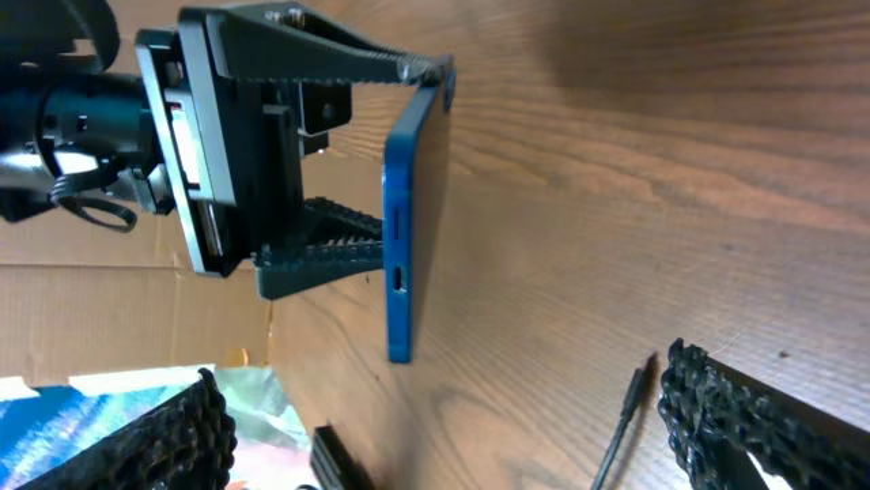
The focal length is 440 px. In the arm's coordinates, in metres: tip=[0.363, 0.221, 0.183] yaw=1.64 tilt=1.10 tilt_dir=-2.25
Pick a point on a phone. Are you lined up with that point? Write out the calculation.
Phone: pixel (418, 140)
Spot straight below the gripper: (775, 373)
Gap right in the image ~ -0.012 m
Gap up in the image ~ 0.067 m
Image right, in the arm's axes = (cos(yaw), sin(yaw)) = (cos(1.64), sin(1.64)) = (-0.069, 0.998)
Image up, in the arm's axes = (-sin(yaw), cos(yaw)) = (-0.998, -0.069)
Move = gap right * image right + gap up * image up = -0.012 * (-0.069, 0.998) + 0.067 * (-0.998, -0.069) = (-0.066, -0.017) m
Goal = tip + move = (0.363, 0.221) + (-0.066, -0.017) = (0.297, 0.204) m
Length of the move = sqrt((-0.066)**2 + (-0.017)**2) = 0.068 m
Lined up (within 0.02 m)? 0.068 >= 0.02, so no
